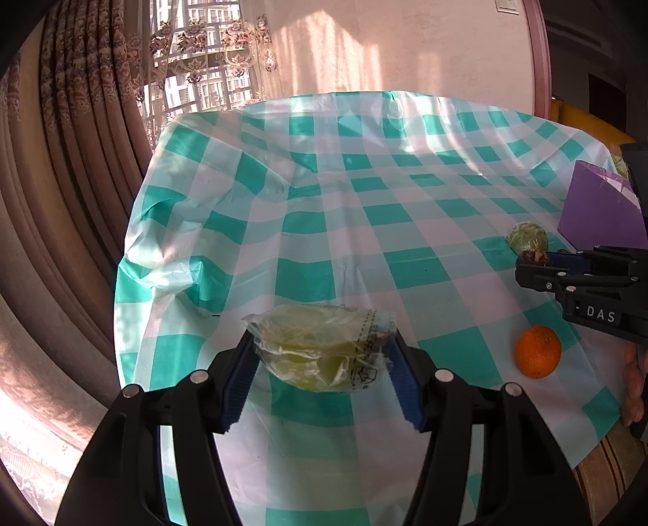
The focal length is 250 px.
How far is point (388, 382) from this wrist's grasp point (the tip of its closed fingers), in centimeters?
6.7

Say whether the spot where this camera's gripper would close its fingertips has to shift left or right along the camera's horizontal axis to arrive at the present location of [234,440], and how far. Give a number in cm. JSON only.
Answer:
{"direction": "left", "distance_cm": 4.9}

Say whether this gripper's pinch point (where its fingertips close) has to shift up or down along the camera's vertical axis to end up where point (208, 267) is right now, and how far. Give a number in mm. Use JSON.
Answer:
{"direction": "up", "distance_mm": 33}

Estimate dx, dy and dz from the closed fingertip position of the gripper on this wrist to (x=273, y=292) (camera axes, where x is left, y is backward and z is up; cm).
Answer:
(4.3, -8.4, 1.2)

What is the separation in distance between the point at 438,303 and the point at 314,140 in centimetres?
45.1

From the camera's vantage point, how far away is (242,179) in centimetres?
34.0

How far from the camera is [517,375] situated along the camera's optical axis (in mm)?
131

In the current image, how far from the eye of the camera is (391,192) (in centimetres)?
37.9

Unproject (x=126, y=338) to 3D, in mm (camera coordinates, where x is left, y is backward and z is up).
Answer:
(215, -203, -79)

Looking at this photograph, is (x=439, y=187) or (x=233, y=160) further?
(x=439, y=187)

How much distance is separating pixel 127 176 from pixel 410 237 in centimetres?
84.7

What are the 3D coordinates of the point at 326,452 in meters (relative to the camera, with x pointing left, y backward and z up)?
(-0.002, -0.117, -0.110)

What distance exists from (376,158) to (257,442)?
0.538 meters

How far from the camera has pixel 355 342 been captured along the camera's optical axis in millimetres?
95

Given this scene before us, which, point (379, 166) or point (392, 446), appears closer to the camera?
point (392, 446)

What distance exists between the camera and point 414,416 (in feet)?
0.231

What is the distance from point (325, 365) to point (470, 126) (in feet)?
2.267

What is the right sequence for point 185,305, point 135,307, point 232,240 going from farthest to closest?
point 232,240, point 135,307, point 185,305

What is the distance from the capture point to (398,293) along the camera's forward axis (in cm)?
21.5

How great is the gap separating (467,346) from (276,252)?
205 millimetres

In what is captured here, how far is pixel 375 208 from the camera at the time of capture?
1.113 ft

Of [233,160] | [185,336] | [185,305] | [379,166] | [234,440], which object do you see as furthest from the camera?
[379,166]

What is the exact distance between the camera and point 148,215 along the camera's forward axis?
0.237 meters

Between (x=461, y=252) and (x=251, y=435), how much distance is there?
259mm

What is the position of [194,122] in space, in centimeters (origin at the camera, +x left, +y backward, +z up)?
(19.7, -29.9, 22.0)

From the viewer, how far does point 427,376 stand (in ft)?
0.255

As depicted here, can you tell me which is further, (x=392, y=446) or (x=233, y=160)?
(x=233, y=160)
